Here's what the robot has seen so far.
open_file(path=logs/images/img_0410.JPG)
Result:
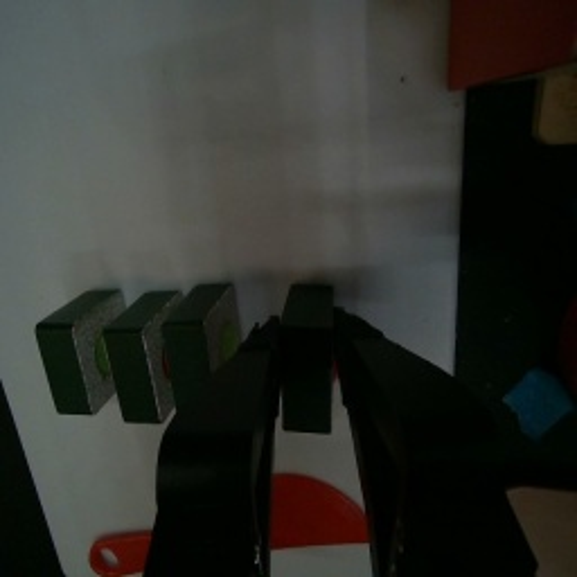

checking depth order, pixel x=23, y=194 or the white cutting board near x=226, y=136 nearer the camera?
The white cutting board near x=226, y=136
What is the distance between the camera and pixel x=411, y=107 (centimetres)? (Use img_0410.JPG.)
Roughly 13.5cm
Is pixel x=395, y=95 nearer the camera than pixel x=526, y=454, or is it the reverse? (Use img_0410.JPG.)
Pixel x=395, y=95
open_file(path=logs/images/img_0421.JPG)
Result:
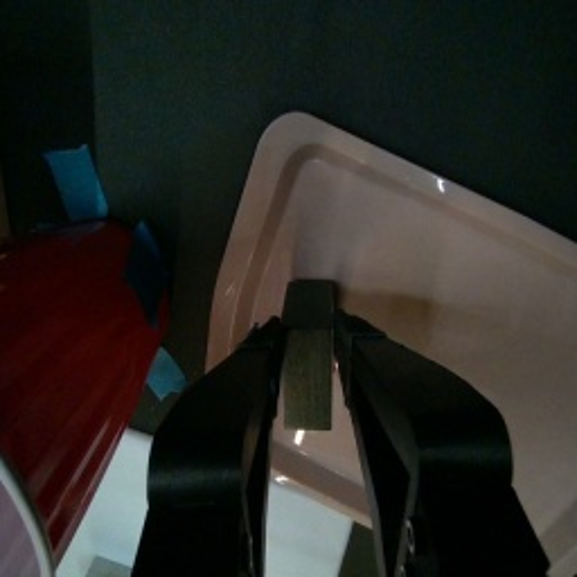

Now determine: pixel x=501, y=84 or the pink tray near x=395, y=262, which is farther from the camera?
The pink tray near x=395, y=262
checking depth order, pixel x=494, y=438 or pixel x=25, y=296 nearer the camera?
Pixel x=494, y=438
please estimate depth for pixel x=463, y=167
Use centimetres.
Roughly 14.1cm
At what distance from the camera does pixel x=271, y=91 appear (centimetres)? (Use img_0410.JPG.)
Roughly 14.2cm
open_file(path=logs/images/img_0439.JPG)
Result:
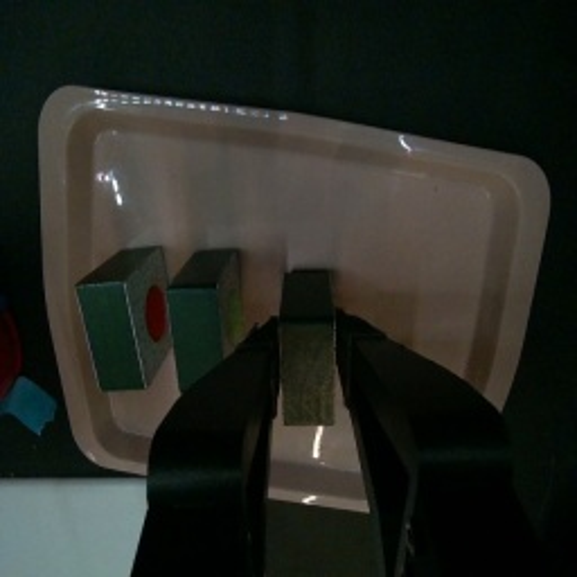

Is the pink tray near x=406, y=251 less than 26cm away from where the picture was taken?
Yes
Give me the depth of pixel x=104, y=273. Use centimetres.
Roughly 13.7cm
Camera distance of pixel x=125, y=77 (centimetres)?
Roughly 14.2cm
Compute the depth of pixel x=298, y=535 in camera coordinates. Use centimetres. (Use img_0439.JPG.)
Roughly 21.0cm
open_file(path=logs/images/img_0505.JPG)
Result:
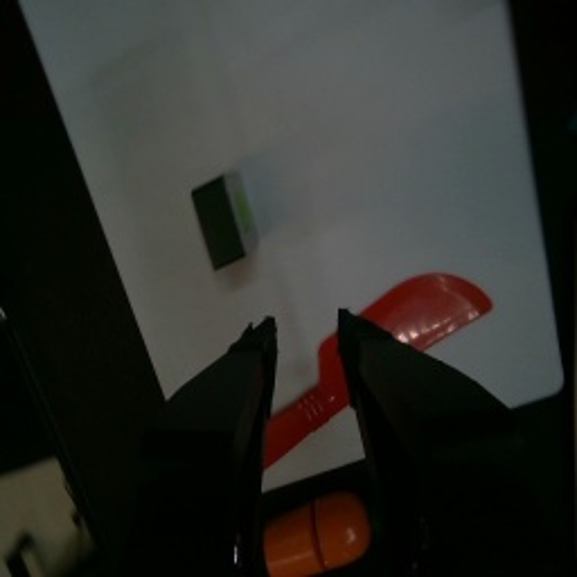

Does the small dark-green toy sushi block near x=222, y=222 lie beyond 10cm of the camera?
Yes
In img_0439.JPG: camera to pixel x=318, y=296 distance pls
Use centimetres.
Roughly 14.0cm
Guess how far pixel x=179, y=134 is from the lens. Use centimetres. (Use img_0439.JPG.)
Roughly 14.6cm
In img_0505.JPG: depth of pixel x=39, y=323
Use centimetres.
Roughly 26.0cm
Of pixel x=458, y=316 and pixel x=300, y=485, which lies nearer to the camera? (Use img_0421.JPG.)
Pixel x=458, y=316
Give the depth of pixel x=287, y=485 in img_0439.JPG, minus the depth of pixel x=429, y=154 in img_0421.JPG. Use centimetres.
4.9cm
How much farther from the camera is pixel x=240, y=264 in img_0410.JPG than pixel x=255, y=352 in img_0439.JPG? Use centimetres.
5.8cm
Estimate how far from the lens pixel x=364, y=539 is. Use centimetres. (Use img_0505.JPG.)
Roughly 24.5cm
